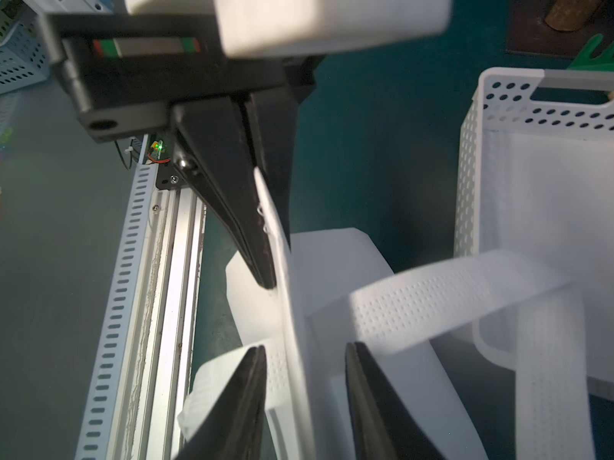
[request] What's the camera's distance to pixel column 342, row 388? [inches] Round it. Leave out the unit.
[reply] 4
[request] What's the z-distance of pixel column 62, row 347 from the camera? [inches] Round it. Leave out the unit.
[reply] 14
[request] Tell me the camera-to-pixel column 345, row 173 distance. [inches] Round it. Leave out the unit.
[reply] 15
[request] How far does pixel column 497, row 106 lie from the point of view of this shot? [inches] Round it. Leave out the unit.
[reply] 13
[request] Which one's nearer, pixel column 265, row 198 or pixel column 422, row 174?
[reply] pixel column 265, row 198
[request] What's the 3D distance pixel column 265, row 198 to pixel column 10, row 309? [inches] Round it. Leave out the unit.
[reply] 21
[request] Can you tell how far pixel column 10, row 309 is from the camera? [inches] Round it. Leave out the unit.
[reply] 15
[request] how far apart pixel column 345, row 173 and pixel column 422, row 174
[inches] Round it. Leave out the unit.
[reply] 4
